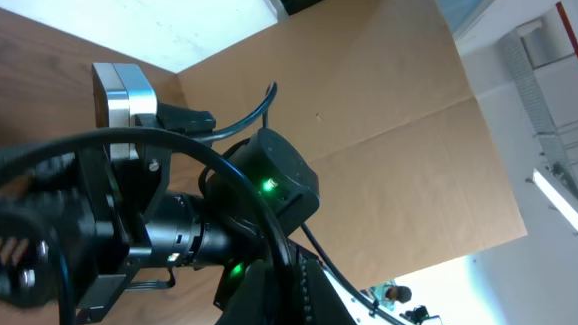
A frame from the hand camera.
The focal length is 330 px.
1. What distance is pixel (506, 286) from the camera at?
About 325.8 cm.
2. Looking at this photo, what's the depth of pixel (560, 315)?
About 316.4 cm.
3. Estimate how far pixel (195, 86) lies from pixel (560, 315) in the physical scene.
About 404.3 cm.
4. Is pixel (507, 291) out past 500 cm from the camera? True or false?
False.
